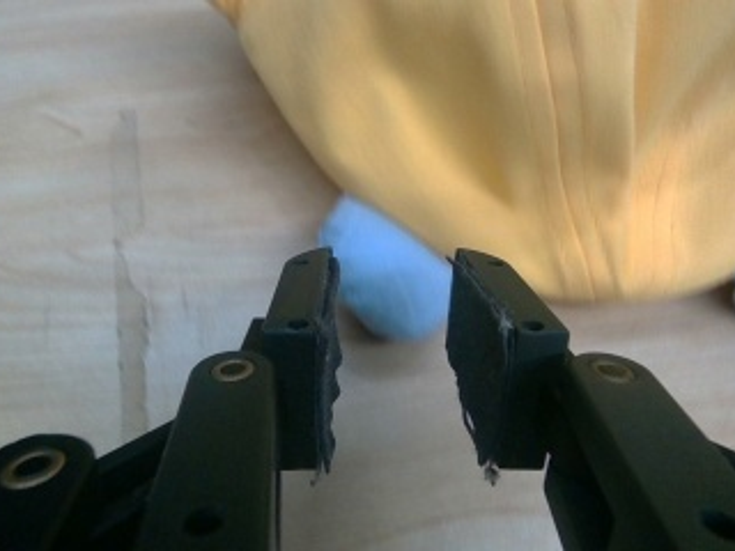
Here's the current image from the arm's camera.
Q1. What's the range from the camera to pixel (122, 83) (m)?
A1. Close to 0.185 m.

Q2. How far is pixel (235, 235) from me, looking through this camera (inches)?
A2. The depth is 6.3 in.

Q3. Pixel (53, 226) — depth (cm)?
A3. Roughly 15.5 cm from the viewpoint.

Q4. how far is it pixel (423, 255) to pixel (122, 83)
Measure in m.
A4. Looks like 0.137 m.

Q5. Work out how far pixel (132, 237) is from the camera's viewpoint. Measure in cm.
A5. 15.6 cm from the camera.

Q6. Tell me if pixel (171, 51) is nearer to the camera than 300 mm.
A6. Yep.

